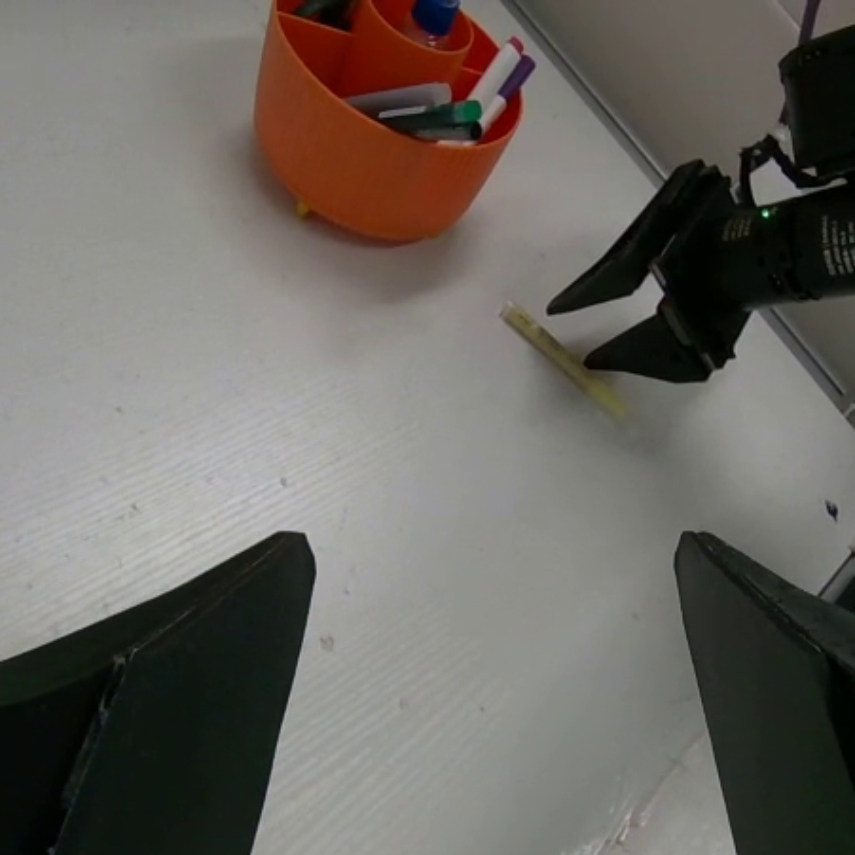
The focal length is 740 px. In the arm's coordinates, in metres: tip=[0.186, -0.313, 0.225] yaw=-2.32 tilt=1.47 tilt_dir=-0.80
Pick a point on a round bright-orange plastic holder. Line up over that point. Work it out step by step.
Round bright-orange plastic holder: pixel (387, 184)
Spot straight below the gripper: (283, 754)
Gap right in the image ≈ -0.004 m
Gap up in the image ≈ 0.291 m
Image right, in the arm's axes = (cos(yaw), sin(yaw)) = (cos(-2.32), sin(-2.32)) = (-0.681, -0.732)
Image up, in the arm's axes = (-sin(yaw), cos(yaw)) = (0.732, -0.681)
Move = gap right × image right + gap up × image up = -0.004 × (-0.681, -0.732) + 0.291 × (0.732, -0.681) = (0.216, -0.195) m
Target = tip + move = (0.186, -0.313) + (0.216, -0.195) = (0.402, -0.508) m
Distance to move = √(0.216² + (-0.195)²) = 0.291 m
Lined up already (within 0.02 m)? 0.291 ≥ 0.02, so no
